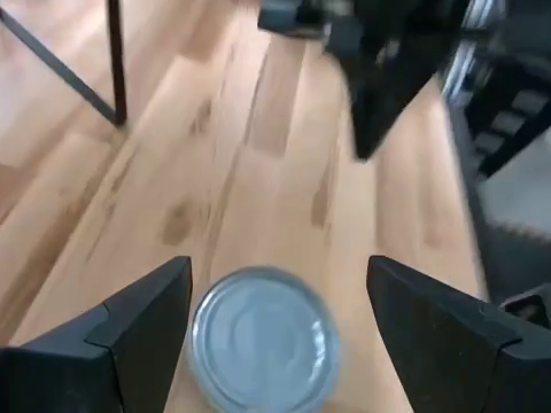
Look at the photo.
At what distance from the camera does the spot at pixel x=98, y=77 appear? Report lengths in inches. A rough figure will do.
It's roughly 13 inches from the lens.

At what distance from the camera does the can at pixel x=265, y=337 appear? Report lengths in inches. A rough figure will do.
It's roughly 8 inches from the lens.

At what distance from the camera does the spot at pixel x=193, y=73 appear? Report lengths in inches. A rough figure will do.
It's roughly 15 inches from the lens.

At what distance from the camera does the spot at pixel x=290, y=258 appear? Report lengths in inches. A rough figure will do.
It's roughly 11 inches from the lens.

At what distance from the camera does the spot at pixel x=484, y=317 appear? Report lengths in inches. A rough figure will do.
It's roughly 3 inches from the lens.

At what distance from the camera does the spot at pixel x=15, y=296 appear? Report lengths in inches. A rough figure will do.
It's roughly 8 inches from the lens.

